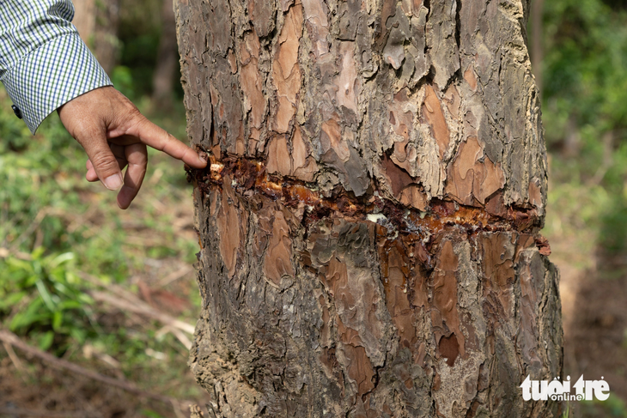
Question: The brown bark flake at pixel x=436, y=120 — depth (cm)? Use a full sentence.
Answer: The camera is separated from the brown bark flake at pixel x=436, y=120 by 82.5 cm.

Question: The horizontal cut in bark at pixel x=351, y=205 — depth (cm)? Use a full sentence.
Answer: The camera is separated from the horizontal cut in bark at pixel x=351, y=205 by 84.7 cm.

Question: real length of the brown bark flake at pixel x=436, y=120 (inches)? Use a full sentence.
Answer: The span of the brown bark flake at pixel x=436, y=120 along its longest direction is 3.4 in.

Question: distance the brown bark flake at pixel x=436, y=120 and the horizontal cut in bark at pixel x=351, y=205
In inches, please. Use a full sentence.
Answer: A string stretched from the brown bark flake at pixel x=436, y=120 to the horizontal cut in bark at pixel x=351, y=205 would measure 5.3 in.

